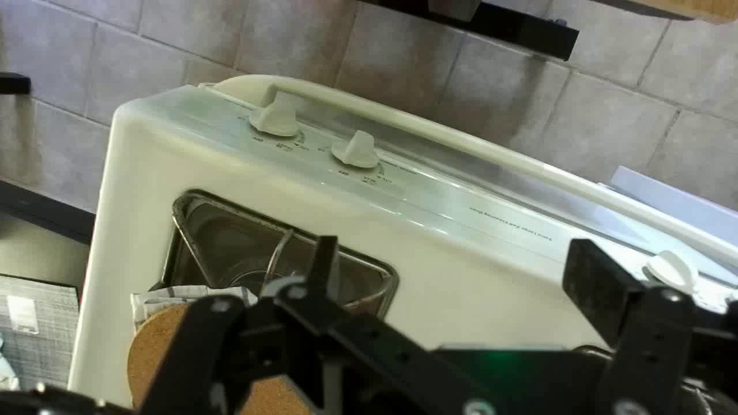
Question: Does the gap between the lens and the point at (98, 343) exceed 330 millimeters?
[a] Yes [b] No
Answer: a

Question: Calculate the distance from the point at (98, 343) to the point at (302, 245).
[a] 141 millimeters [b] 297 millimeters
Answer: b

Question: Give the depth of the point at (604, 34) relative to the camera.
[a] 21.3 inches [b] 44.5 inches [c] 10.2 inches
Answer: b

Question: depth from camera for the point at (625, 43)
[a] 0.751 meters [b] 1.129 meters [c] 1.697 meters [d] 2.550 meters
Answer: b

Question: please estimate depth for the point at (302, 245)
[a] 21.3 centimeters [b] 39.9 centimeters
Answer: b

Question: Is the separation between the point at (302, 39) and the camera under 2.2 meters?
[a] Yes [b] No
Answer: a

